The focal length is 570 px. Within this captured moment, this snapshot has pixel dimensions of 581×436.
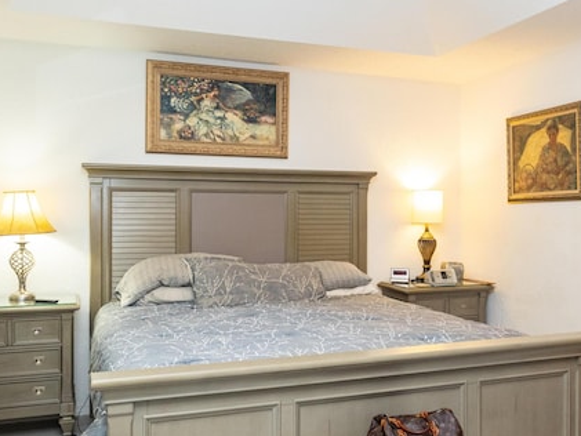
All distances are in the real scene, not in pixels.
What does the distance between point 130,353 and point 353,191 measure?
100 inches

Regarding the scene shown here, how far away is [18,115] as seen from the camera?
364 cm

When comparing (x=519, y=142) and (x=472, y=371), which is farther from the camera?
(x=519, y=142)

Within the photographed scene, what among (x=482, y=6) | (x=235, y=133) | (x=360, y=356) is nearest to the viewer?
(x=360, y=356)

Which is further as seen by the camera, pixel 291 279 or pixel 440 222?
pixel 440 222

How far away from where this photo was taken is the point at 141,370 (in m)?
1.75

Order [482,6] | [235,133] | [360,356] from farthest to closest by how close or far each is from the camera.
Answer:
[235,133], [482,6], [360,356]

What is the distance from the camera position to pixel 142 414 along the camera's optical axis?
68.7 inches

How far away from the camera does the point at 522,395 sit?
87.4 inches

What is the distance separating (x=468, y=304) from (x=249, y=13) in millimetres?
2582

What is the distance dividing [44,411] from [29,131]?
1731 millimetres

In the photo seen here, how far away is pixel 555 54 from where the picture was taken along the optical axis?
12.3ft

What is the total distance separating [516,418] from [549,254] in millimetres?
1837

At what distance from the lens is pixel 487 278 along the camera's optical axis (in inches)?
172

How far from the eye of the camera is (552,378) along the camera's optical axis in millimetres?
2268

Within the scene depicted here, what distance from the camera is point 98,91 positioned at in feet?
12.5

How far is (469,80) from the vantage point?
4.59 m

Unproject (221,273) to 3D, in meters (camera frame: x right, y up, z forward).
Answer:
(-0.41, -0.33, 3.35)

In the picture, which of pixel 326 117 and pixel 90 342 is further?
pixel 326 117

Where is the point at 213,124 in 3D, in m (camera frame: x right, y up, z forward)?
(-0.54, 0.65, 4.00)

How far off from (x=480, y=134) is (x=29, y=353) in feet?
11.6

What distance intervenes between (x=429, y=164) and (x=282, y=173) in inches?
51.1

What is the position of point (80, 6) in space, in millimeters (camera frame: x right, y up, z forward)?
(-1166, 1176, 3219)
